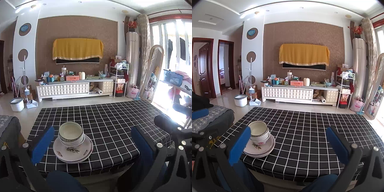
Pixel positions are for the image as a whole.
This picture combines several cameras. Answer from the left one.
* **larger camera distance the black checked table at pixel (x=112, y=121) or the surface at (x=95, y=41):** The surface at (x=95, y=41)
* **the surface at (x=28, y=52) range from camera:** 151 centimetres
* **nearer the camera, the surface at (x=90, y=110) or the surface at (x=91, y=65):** The surface at (x=90, y=110)
